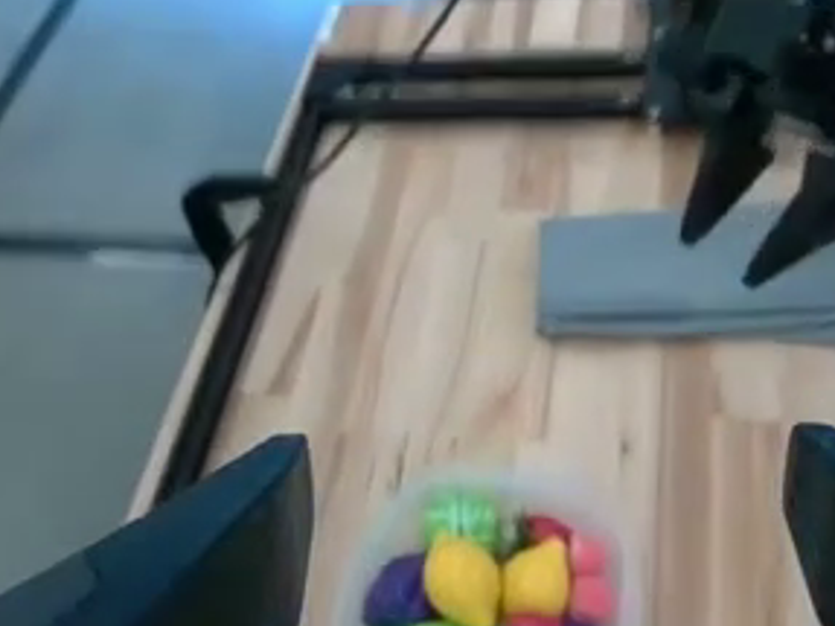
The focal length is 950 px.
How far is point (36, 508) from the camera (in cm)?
168.3
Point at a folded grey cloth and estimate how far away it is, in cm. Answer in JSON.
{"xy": [708, 275], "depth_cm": 70.4}
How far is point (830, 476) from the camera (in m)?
0.095
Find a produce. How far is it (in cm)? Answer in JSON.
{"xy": [478, 618], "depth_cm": 52.6}
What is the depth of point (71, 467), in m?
1.724
